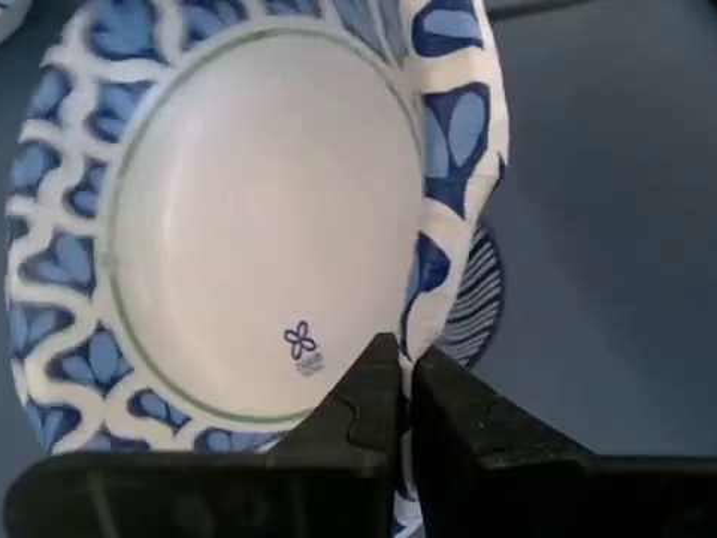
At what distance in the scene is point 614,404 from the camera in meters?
0.23

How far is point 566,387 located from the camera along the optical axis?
22.9 centimetres

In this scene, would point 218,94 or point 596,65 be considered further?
point 596,65

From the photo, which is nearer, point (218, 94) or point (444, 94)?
point (444, 94)

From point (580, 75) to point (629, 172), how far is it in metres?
0.10

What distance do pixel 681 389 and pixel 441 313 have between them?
0.20m

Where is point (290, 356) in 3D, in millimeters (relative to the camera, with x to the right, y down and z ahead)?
(-22, 28, 154)

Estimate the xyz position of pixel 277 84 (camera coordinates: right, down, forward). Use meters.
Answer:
(-0.027, -0.062, 0.162)

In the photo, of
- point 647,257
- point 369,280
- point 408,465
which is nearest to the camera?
point 408,465

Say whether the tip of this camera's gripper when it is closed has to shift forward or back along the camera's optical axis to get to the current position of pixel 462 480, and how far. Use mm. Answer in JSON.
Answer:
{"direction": "back", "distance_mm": 46}

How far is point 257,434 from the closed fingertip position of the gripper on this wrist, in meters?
0.06

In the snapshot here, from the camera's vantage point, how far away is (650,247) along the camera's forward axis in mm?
276

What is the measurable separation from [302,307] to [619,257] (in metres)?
0.20

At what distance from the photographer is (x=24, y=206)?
163 millimetres

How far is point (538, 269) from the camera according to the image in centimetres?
26.5

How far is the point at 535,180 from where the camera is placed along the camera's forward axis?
30.2 cm

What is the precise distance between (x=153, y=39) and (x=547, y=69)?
0.29 m

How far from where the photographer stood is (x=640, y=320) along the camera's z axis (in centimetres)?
25.0

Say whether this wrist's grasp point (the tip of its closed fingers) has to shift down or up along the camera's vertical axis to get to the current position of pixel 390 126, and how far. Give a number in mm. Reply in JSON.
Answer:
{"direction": "up", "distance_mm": 60}

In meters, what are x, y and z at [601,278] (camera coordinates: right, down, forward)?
(0.132, 0.005, 0.264)

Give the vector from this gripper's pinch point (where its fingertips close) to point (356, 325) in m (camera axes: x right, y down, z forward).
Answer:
(-0.010, -0.003, 0.035)

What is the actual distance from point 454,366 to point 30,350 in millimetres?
135

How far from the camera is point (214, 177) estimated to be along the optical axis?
0.567ft

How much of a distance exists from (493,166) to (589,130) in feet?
0.91

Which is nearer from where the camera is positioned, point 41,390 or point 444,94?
point 444,94

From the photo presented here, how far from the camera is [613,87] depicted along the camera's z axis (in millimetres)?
353

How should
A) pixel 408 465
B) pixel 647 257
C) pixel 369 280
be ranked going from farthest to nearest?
pixel 647 257 > pixel 369 280 > pixel 408 465
